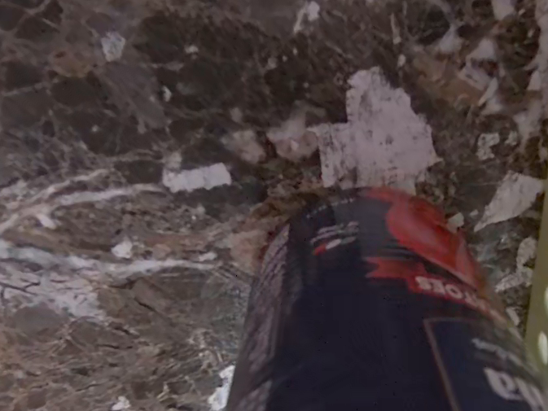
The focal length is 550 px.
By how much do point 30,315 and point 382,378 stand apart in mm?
135

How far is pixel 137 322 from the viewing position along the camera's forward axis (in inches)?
7.11

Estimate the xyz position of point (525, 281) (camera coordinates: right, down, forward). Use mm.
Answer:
(81, 22, 164)

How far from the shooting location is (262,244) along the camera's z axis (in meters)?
0.170

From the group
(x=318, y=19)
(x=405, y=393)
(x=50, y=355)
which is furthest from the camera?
(x=50, y=355)

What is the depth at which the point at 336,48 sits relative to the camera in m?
0.152

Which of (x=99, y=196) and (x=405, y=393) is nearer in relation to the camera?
(x=405, y=393)

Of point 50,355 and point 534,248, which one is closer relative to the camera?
point 534,248

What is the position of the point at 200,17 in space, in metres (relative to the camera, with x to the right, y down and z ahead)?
(-0.015, -0.042, 0.153)

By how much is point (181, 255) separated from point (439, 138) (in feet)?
0.267

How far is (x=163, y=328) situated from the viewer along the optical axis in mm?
181

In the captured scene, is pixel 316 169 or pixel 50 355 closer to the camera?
pixel 316 169

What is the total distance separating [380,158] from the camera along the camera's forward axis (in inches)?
6.23

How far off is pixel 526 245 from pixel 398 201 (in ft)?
0.159

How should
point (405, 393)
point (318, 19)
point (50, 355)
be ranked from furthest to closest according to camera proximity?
point (50, 355), point (318, 19), point (405, 393)

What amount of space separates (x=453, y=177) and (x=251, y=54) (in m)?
0.062

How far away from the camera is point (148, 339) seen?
0.598 feet

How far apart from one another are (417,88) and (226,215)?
63mm

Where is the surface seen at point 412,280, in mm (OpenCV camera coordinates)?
(26, 13, 102)

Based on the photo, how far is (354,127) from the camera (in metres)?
0.157

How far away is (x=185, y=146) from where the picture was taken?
6.42 inches

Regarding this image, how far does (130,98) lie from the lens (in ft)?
0.528
